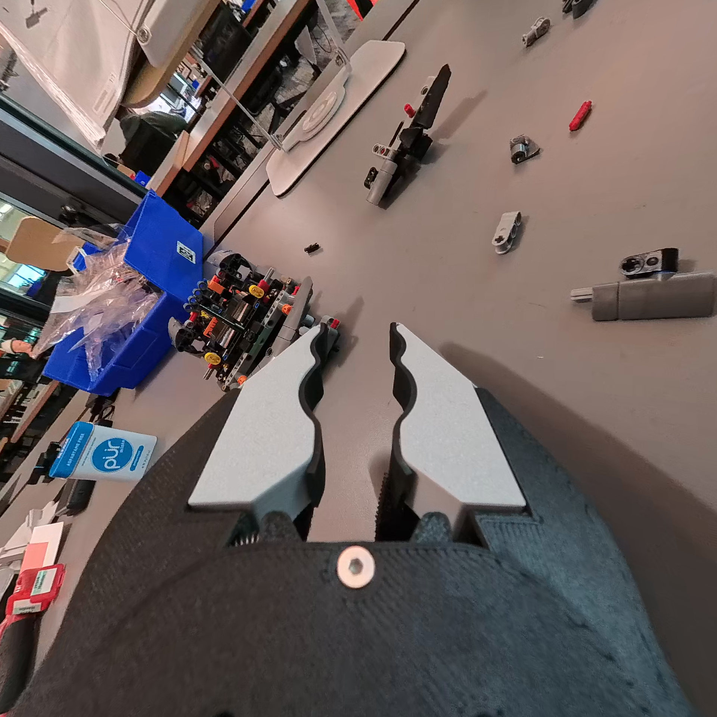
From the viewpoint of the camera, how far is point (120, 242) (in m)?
0.514

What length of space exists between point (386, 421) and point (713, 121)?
0.192 m

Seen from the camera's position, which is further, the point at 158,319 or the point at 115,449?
the point at 158,319

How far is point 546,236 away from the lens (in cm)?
15.1

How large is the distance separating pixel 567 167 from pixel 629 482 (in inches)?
6.08

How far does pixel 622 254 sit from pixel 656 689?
142 millimetres

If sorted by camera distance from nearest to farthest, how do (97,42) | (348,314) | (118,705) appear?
(118,705) < (348,314) < (97,42)

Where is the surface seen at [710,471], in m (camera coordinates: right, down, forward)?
(0.105, 0.034, 0.089)

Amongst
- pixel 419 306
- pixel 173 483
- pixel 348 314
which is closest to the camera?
pixel 173 483

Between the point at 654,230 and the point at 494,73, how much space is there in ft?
0.636

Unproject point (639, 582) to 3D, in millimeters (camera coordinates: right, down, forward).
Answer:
(84, 67, 90)

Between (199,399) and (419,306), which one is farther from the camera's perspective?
(199,399)

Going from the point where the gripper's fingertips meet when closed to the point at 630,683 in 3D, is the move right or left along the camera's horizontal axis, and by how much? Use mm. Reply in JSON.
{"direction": "right", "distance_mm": 35}

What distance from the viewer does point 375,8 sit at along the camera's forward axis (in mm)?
479

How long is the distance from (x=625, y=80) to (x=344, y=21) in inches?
204.54

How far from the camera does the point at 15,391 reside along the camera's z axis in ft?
14.709

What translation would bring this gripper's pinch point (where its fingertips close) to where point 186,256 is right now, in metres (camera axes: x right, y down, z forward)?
(-0.271, -0.145, 0.322)

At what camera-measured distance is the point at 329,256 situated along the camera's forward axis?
0.270 m

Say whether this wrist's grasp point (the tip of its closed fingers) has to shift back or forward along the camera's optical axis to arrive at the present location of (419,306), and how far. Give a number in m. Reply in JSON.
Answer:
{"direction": "forward", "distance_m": 0.032}

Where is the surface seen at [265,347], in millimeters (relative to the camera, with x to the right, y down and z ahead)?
(-77, -9, 250)

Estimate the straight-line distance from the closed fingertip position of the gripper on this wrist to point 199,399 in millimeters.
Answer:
246

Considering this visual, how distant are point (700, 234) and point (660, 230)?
0.011 meters

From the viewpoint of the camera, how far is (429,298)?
181 mm

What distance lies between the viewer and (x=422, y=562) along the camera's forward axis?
5.0cm

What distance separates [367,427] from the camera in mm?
172

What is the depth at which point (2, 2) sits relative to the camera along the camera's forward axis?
31.0 cm

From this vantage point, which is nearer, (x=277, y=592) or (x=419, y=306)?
(x=277, y=592)
